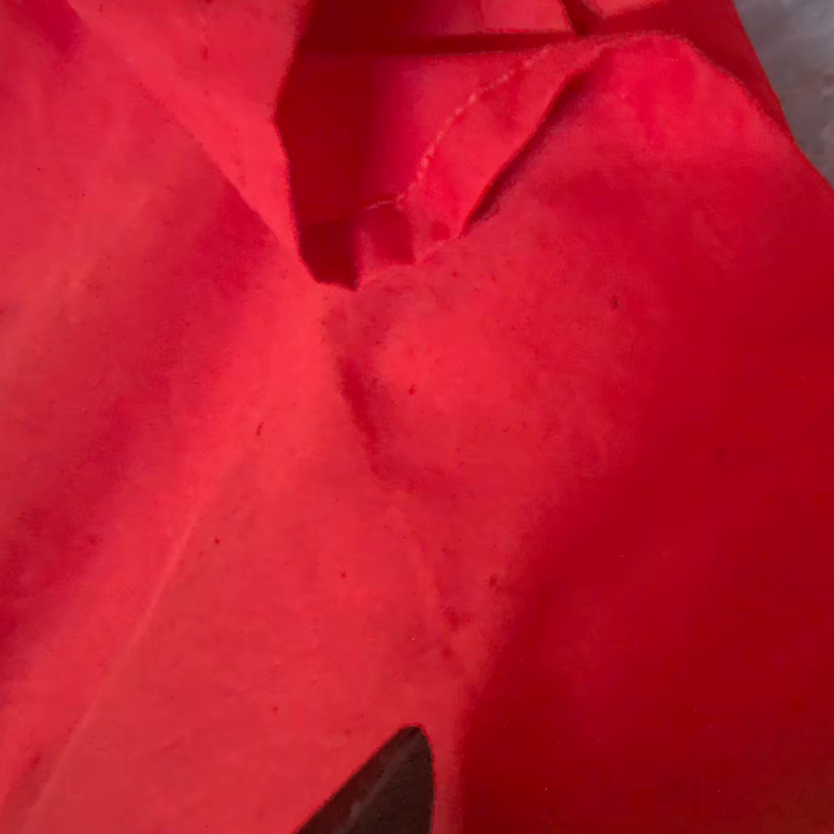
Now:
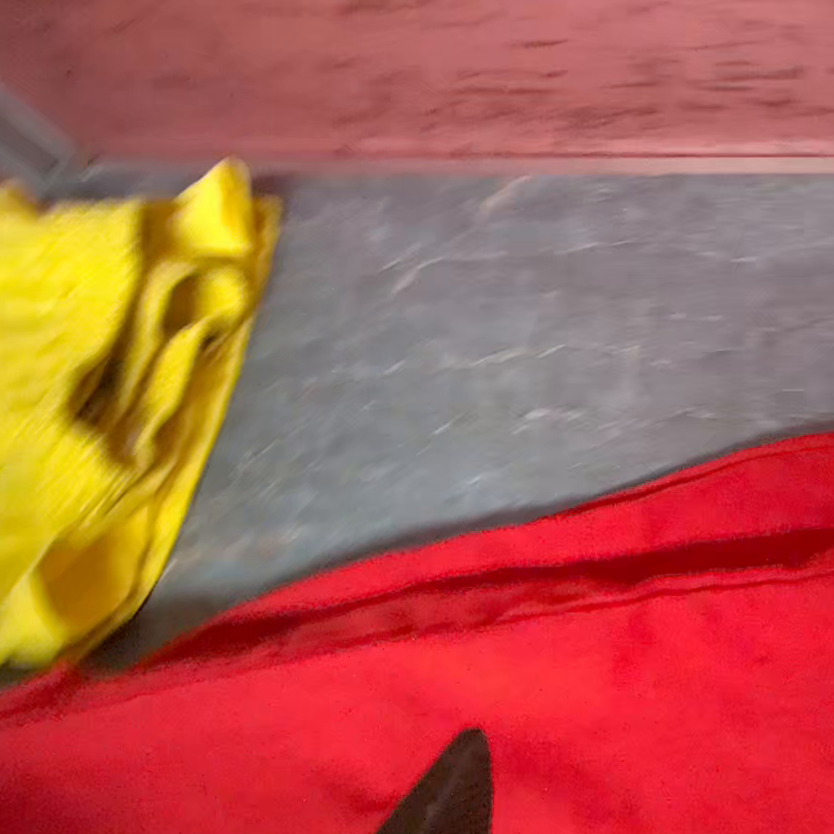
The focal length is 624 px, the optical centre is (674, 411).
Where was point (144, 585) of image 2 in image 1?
out of view
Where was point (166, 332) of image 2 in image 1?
out of view
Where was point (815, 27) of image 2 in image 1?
out of view
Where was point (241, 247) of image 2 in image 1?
out of view
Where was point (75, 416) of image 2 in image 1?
out of view
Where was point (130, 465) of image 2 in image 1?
out of view
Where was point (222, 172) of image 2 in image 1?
out of view
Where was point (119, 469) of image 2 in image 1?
out of view
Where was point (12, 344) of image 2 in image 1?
out of view
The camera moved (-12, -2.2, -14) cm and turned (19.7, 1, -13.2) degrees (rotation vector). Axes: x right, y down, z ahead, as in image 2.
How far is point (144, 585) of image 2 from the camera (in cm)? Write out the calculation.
Match in image 1: out of view, so can't triangulate
Depth by eye ~ 33.7 cm
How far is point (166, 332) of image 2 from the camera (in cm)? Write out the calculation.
Match in image 1: out of view, so can't triangulate
Depth by eye ~ 38.0 cm
